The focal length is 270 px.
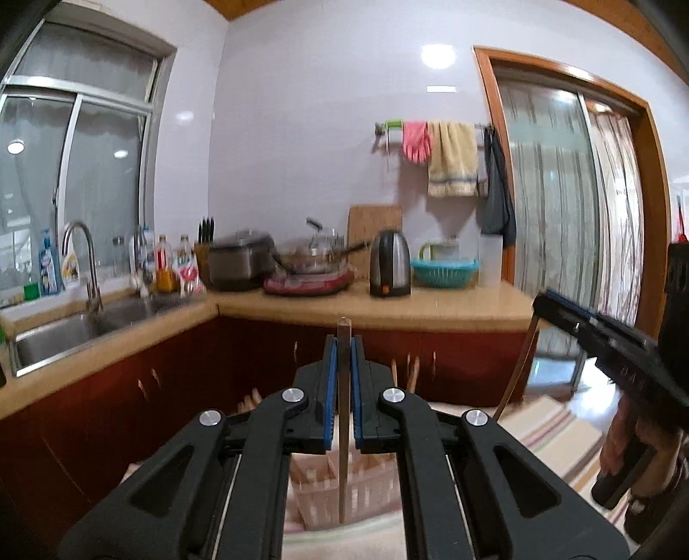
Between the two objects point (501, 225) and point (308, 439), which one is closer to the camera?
point (308, 439)

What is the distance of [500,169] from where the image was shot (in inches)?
38.02

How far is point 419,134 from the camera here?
1011mm

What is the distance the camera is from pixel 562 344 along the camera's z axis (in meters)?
1.218

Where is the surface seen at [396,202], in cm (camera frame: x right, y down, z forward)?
(24.7, -36.2, 121.3)

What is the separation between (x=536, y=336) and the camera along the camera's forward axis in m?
0.628

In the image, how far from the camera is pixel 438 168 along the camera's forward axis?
1.059 metres

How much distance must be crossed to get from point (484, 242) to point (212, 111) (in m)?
1.850

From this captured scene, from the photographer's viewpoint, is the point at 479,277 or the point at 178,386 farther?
the point at 479,277

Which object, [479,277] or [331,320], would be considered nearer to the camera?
[331,320]

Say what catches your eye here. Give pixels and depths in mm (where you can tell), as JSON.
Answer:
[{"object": "striped desk", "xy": [556, 427]}, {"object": "pink utensil basket", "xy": [366, 496], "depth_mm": 266}]

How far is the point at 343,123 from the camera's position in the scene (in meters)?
1.206

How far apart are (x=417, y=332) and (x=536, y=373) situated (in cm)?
127.1

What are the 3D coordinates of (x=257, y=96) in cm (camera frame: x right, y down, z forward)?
(-54.3, -113.7, 130.4)

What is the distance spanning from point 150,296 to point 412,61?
176.2cm

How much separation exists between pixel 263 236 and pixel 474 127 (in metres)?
1.109

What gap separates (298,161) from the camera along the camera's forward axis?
1311 millimetres

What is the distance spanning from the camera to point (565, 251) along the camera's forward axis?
1157 mm
